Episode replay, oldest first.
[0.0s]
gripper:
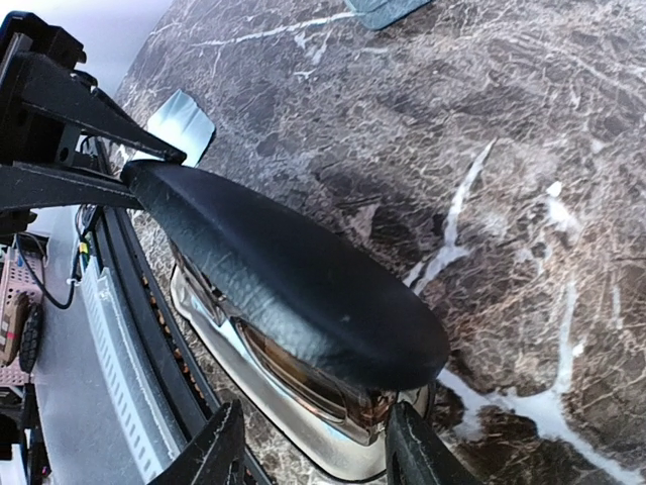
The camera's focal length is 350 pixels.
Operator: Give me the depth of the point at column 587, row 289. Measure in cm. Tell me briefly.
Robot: 8.7 centimeters from the camera.
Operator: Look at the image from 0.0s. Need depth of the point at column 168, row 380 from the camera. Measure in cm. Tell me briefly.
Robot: Depth: 20.9 centimeters.
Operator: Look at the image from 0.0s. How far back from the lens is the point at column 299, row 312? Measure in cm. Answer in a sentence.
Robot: It's about 6.6 centimeters away.
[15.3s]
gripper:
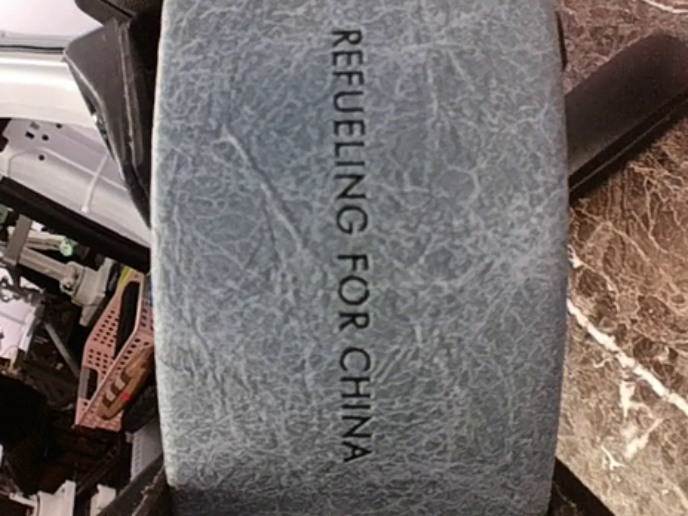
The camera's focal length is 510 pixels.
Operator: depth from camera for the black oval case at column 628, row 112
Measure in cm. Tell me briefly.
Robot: Maybe 27.5 centimeters.
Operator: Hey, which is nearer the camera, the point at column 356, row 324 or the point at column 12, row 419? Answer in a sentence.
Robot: The point at column 356, row 324 is closer to the camera.
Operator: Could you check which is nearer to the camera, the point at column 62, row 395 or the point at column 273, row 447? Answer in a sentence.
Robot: The closer one is the point at column 273, row 447.
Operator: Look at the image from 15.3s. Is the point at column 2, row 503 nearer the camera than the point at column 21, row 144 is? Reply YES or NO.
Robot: NO
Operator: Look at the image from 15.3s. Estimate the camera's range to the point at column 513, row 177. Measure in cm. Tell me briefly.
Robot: Around 7.0 centimeters.
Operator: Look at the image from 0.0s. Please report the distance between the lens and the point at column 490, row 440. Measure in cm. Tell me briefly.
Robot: 9.5 centimeters.
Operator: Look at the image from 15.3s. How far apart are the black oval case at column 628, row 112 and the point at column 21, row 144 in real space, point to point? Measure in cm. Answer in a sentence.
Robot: They're about 46.2 centimeters apart.
